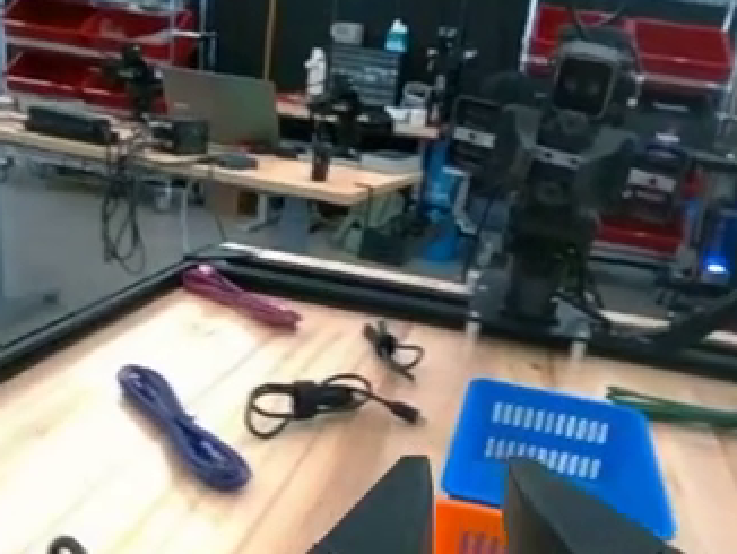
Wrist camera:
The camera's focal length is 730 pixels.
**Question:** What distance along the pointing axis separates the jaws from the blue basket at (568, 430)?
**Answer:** I'd say 352 millimeters.

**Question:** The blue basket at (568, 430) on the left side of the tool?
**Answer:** no

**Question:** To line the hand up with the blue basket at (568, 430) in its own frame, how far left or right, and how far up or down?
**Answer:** Move 98 millimeters to the right and 153 millimeters down.

